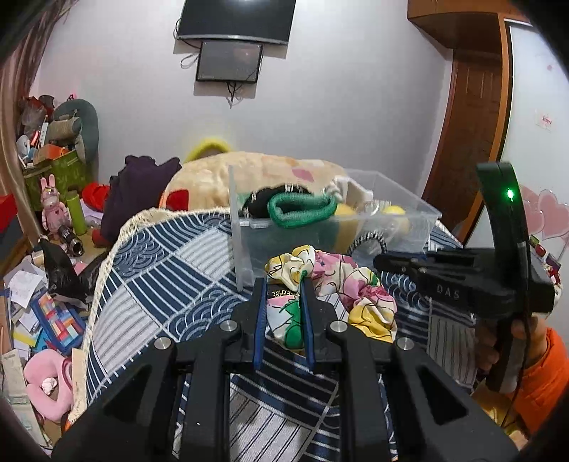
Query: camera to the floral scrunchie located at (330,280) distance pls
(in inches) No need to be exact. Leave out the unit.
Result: 5
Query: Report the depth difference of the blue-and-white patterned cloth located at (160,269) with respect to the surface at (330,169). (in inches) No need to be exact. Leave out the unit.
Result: -27
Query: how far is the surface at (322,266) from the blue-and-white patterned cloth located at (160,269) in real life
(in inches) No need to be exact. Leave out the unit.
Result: 7
